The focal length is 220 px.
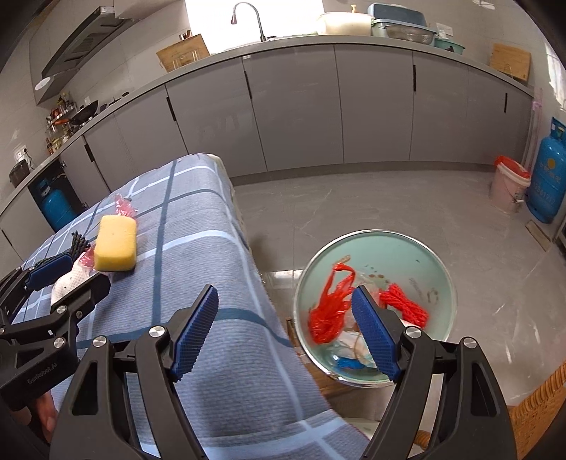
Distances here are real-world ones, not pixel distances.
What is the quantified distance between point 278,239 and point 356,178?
58.1 cm

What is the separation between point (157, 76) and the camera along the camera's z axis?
1.151 meters

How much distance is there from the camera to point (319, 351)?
0.290 metres

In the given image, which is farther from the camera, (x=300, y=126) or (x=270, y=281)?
(x=300, y=126)

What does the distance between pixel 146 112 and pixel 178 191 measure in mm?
1029

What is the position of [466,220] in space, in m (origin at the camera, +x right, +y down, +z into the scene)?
(0.886, -0.056, 0.786)

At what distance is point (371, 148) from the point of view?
3.442ft

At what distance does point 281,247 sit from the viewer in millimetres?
890

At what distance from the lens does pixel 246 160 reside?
3.745 feet

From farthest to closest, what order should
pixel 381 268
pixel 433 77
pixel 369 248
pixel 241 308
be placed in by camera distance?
pixel 433 77 > pixel 381 268 > pixel 369 248 > pixel 241 308

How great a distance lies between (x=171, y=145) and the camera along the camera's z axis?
1058mm

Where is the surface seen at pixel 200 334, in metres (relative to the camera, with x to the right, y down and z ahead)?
(-0.037, 0.046, 0.085)

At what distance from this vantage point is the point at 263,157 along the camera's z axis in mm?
1125

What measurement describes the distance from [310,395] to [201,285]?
0.441ft

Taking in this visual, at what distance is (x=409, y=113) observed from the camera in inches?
34.38

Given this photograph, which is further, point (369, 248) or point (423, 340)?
point (369, 248)

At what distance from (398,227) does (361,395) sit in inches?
26.83

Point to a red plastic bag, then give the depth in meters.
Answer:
(329, 308), 0.297 meters

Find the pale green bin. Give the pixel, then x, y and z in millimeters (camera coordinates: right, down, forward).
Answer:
(417, 254), at (200, 34, 282)
